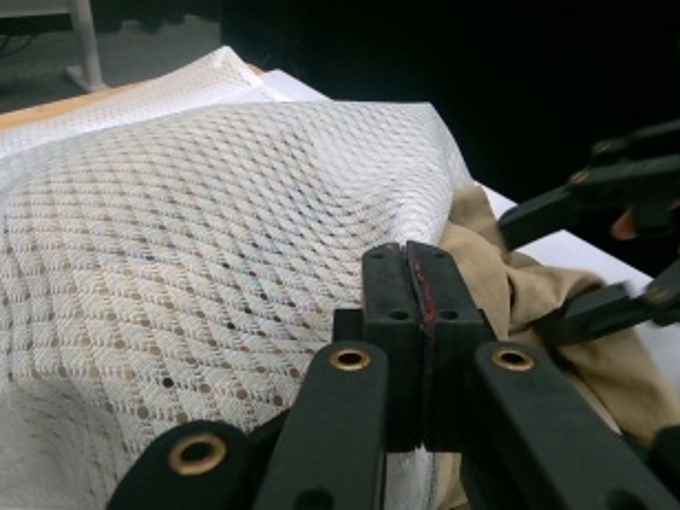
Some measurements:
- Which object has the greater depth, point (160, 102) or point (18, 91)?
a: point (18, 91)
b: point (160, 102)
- a: point (18, 91)
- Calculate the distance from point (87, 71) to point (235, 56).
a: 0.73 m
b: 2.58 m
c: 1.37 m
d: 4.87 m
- c: 1.37 m
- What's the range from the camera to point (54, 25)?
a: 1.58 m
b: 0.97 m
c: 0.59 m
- a: 1.58 m
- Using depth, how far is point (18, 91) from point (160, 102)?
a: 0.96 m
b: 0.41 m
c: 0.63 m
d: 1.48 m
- d: 1.48 m
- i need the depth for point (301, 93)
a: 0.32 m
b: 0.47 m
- b: 0.47 m
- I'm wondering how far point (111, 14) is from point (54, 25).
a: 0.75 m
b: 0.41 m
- b: 0.41 m
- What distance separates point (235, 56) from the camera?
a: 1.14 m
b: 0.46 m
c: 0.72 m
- b: 0.46 m
